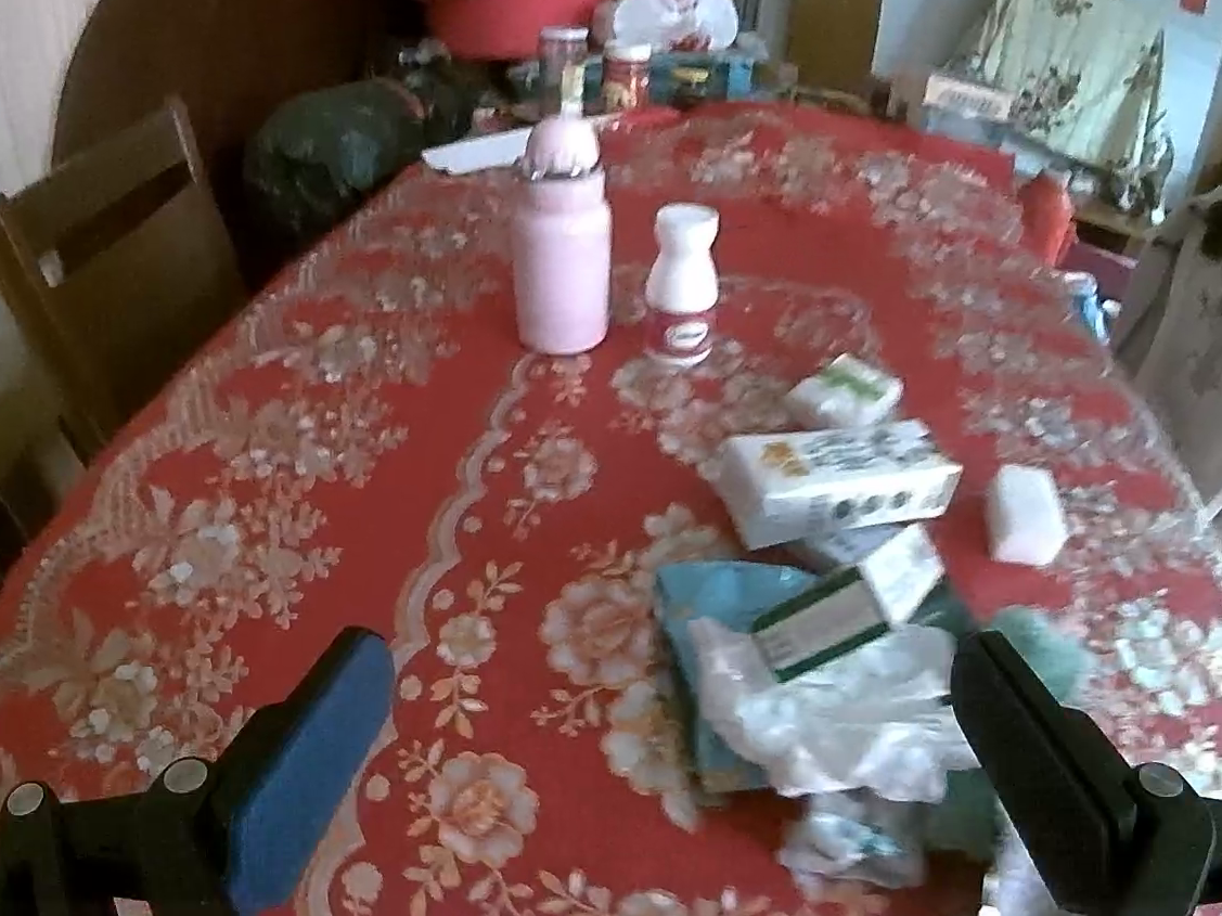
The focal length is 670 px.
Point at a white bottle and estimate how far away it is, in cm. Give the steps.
Pixel: (684, 278)
Edge pixels: (680, 366), (683, 204)
Span in the image = √((683 − 680)² + (366 − 204)²) = 162 px
True span ≈ 11.3 cm
Distance = focal length × true span ÷ span in the image = 670 × 11.3 ÷ 162 = 46.7 cm
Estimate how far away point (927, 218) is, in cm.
74.0
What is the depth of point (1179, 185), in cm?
234.3
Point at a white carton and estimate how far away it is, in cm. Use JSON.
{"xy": [781, 484], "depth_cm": 30.2}
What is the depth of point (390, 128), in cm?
87.7
